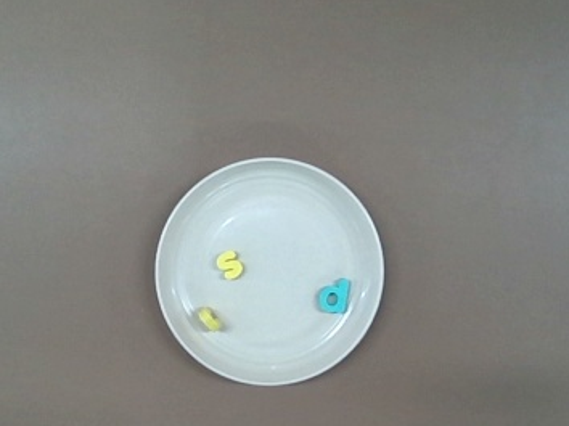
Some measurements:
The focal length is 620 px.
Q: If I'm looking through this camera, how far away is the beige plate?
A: ~55.4 centimeters.
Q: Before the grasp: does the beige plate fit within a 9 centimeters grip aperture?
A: No.
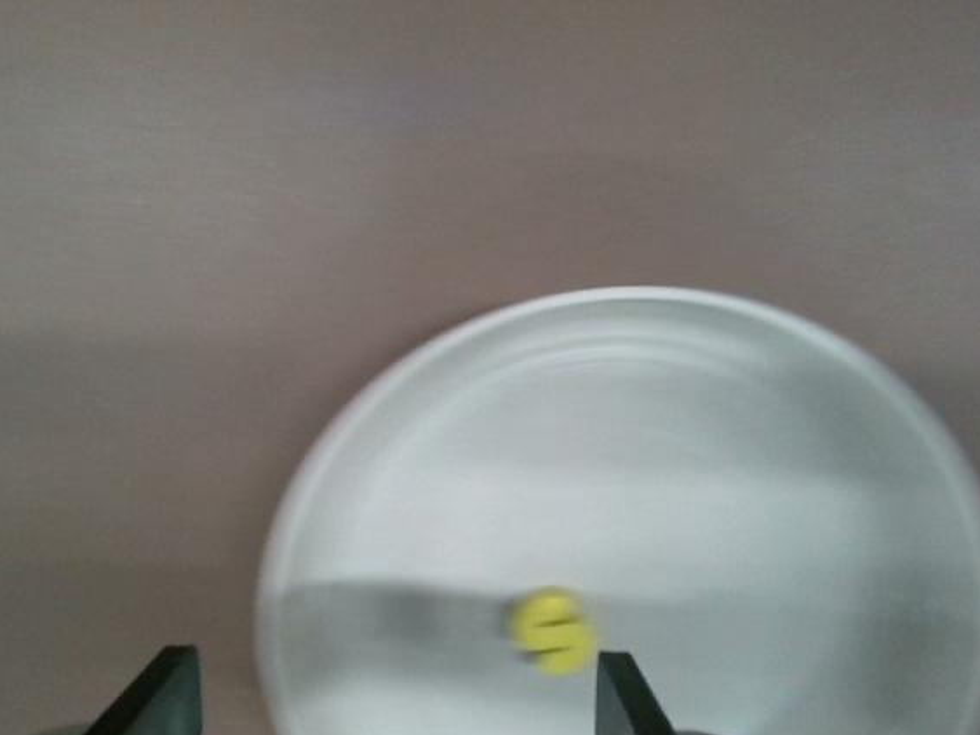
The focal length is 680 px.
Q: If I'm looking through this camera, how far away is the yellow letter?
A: ~20.0 centimeters.
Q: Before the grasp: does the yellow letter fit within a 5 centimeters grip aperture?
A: Yes.
